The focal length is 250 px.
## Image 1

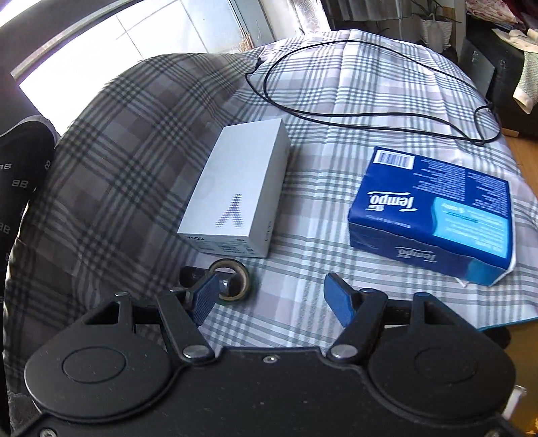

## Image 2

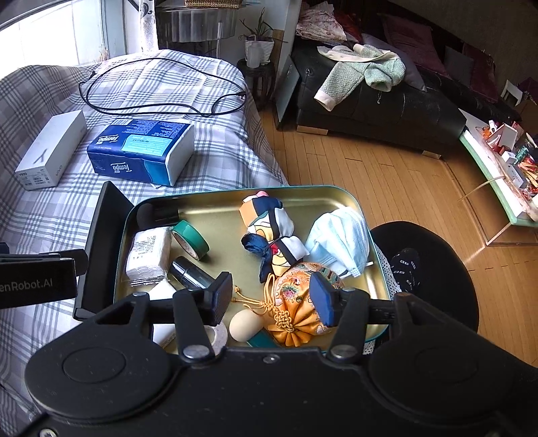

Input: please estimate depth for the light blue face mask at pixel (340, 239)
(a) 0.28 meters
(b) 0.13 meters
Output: (a) 0.28 meters
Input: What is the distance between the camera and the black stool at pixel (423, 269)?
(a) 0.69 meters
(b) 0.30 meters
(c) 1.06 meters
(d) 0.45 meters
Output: (d) 0.45 meters
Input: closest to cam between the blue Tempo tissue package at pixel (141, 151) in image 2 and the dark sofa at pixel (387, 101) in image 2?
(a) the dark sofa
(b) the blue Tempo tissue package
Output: (b) the blue Tempo tissue package
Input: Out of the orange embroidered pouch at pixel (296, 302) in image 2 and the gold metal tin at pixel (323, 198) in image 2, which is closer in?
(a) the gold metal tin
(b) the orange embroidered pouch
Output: (b) the orange embroidered pouch
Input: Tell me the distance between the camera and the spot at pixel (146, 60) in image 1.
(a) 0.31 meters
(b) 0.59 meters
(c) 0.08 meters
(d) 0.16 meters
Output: (a) 0.31 meters
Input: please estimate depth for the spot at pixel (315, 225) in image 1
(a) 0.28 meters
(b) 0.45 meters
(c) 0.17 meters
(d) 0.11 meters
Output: (a) 0.28 meters
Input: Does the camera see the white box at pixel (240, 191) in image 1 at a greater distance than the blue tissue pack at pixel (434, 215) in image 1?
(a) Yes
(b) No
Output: (a) Yes
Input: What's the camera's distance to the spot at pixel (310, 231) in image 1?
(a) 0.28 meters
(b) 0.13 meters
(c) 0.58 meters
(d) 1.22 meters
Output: (a) 0.28 meters
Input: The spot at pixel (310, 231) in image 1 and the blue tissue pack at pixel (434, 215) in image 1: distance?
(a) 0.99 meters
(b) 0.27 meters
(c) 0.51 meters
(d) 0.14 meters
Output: (d) 0.14 meters
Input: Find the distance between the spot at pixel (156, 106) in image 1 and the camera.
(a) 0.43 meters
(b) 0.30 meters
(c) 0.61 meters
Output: (b) 0.30 meters
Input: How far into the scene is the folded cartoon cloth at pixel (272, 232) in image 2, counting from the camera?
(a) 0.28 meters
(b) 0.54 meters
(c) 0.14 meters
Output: (a) 0.28 meters
